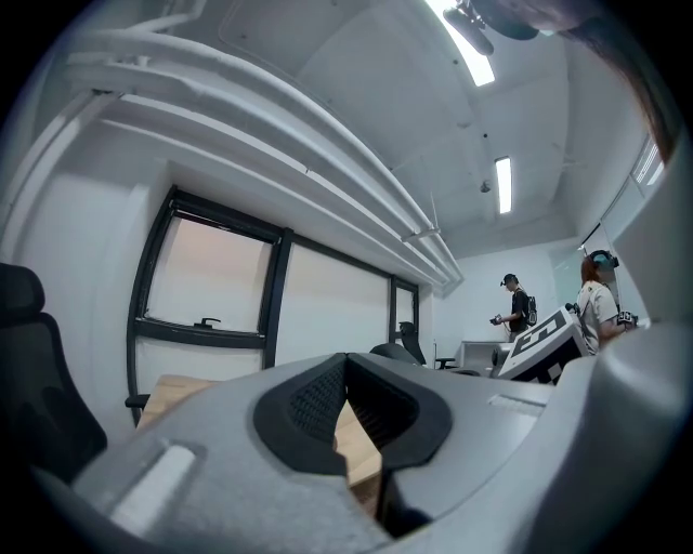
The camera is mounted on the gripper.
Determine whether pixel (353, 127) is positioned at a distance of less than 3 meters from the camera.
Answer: Yes.
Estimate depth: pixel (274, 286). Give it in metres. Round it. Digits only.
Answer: 1.2
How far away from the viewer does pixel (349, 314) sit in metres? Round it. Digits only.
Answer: 1.8
